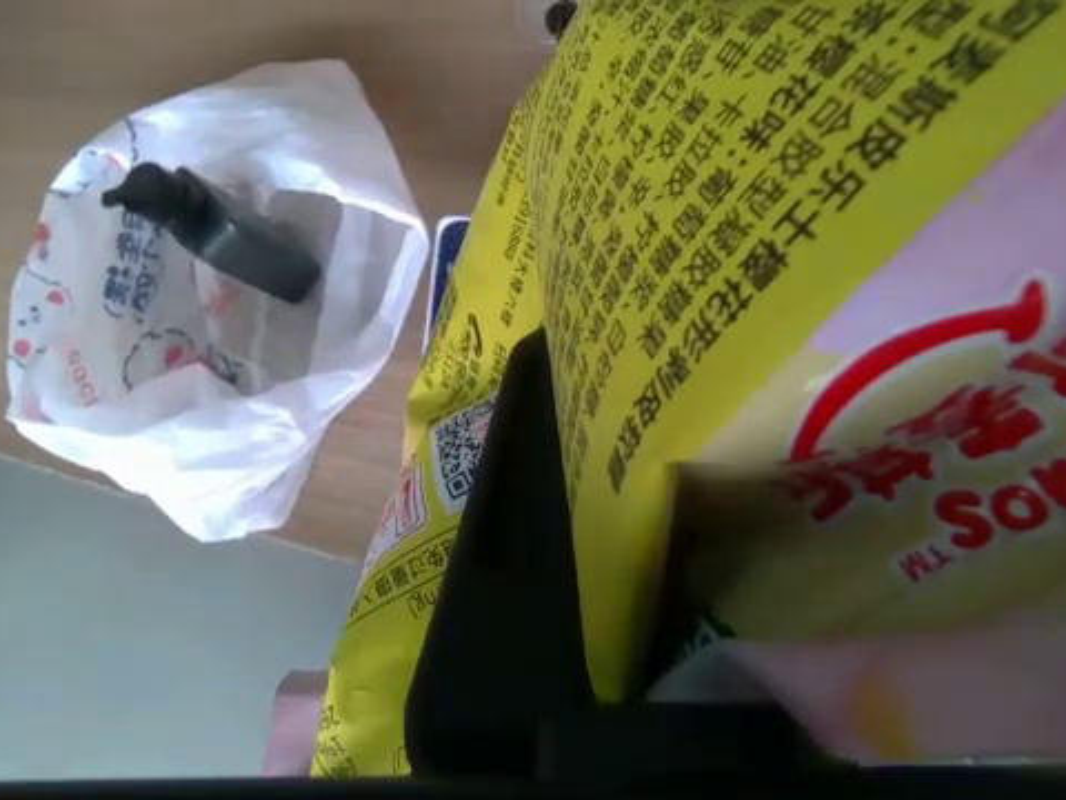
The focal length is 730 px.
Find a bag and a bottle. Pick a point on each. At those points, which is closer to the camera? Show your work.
Bag: pixel (185, 378), depth ≈ 49.1 cm
Bottle: pixel (249, 247), depth ≈ 44.4 cm
Depths: 44.4 < 49.1
Closer to the camera: bottle
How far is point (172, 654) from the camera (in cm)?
132.3
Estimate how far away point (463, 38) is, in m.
0.514
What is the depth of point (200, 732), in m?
1.272
